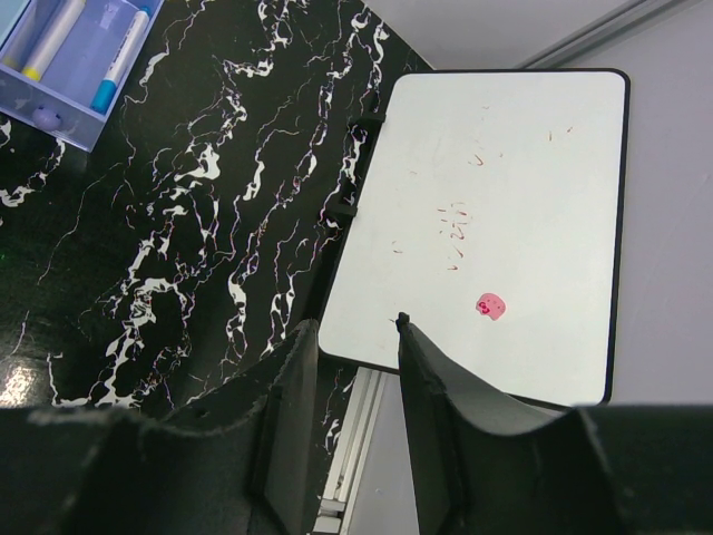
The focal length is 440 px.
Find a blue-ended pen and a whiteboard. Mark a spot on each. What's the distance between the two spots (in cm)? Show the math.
Blue-ended pen: pixel (132, 39), depth: about 42.2 cm
Whiteboard: pixel (491, 197), depth: about 50.2 cm
Gap across the image: about 40.1 cm
Depth gap = 50.2 - 42.2 = 8.0 cm
Distance = sqrt(gap across the image^2 + depth gap^2) = sqrt(40.1^2 + 8.0^2) = 40.9 cm
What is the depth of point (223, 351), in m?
0.45
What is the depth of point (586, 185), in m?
0.47
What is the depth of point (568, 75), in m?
0.54
